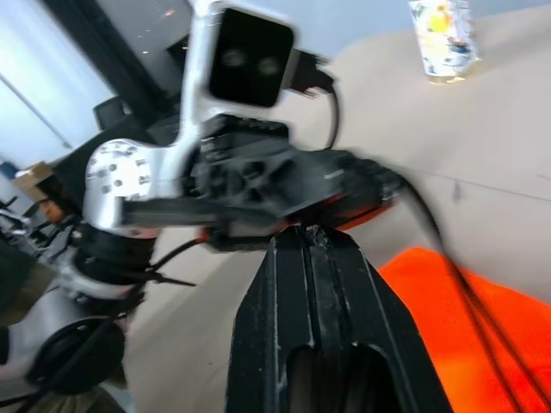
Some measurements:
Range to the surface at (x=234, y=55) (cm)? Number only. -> 15.9
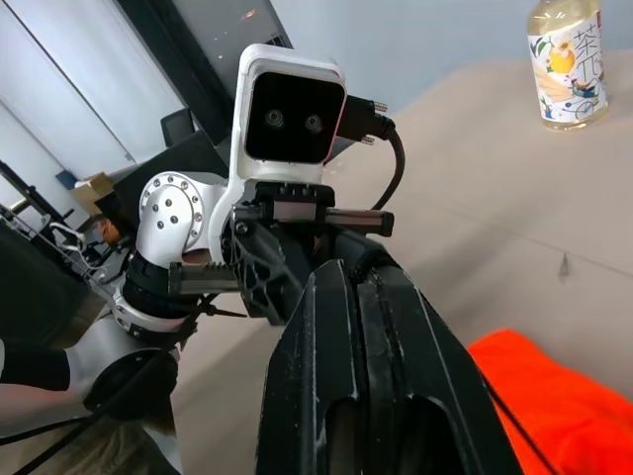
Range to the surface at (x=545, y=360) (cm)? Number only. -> 24.3
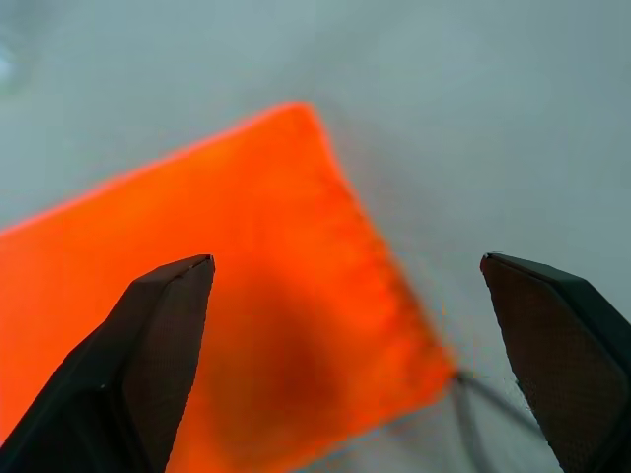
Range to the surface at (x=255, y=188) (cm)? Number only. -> 16.7
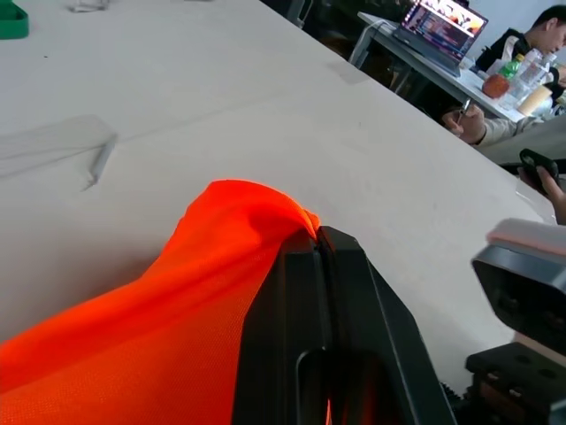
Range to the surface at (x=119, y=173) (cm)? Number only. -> 19.7
